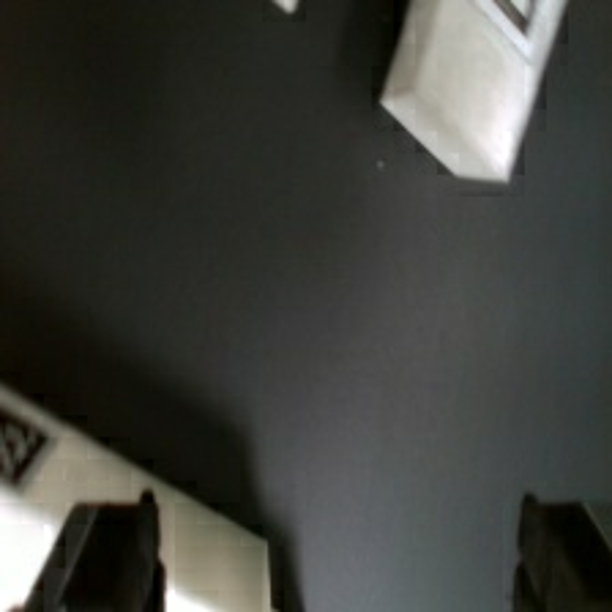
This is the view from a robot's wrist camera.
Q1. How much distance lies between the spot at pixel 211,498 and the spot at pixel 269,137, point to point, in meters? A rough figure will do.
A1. 0.07 meters.

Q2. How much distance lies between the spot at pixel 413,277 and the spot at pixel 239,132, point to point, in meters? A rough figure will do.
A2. 0.07 meters.

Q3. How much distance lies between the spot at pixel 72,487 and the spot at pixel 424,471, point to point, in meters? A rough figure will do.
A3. 0.12 meters.

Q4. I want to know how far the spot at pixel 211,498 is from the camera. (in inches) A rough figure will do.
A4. 6 inches.

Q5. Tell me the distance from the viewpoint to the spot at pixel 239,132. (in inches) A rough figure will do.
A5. 5 inches.

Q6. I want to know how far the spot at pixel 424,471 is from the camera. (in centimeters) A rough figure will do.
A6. 16 centimeters.

